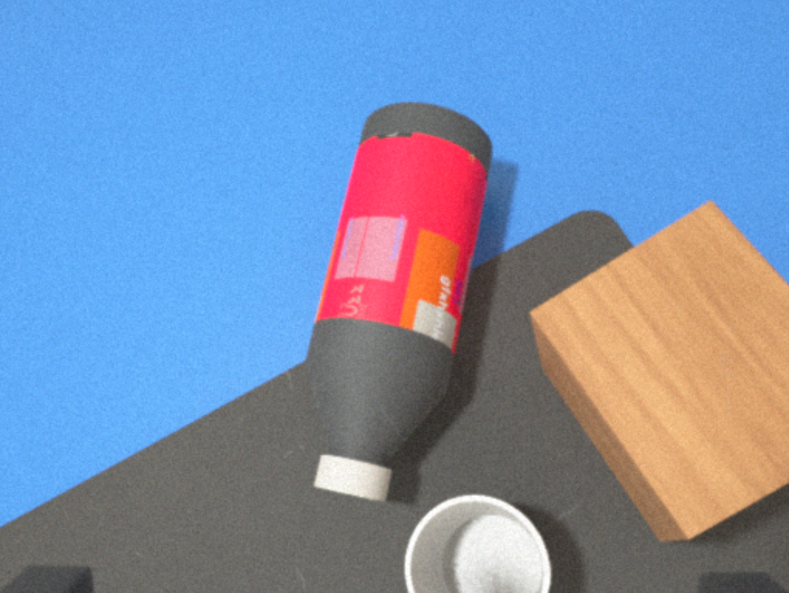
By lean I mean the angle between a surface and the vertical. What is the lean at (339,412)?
58 deg
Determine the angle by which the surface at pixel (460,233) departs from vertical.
25 deg
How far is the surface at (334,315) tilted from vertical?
65 deg
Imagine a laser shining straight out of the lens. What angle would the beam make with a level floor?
64 deg
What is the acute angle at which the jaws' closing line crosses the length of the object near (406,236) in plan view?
78 deg
